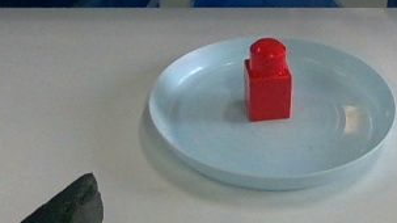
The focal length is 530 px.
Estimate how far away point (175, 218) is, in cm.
32.2
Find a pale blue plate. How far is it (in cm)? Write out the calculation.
Pixel: (341, 125)
Edge pixels: (149, 117), (396, 110)
Size in pixels = sqrt((396 - 149)^2 + (117 - 110)^2) = 247 px
True size ≈ 18.0 cm
Distance = focal length * true size / size in pixels = 530 * 18.0 / 247 = 38.6 cm
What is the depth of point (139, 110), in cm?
41.4
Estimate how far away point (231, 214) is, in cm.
32.6
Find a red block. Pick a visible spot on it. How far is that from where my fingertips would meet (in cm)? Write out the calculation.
Where the fingertips would meet: pixel (316, 198), depth ≈ 10.1 cm
Red block: pixel (269, 83), depth ≈ 38.2 cm
Forward = object depth - fingertip depth = 38.2 - 10.1 = 28.1 cm
Right of the fingertips ≈ -0.9 cm
Down from the fingertips ≈ -1.9 cm
Distance = sqrt(forward^2 + right^2 + down^2) = sqrt(28.1^2 + (-0.9)^2 + (-1.9)^2) = 28.2 cm
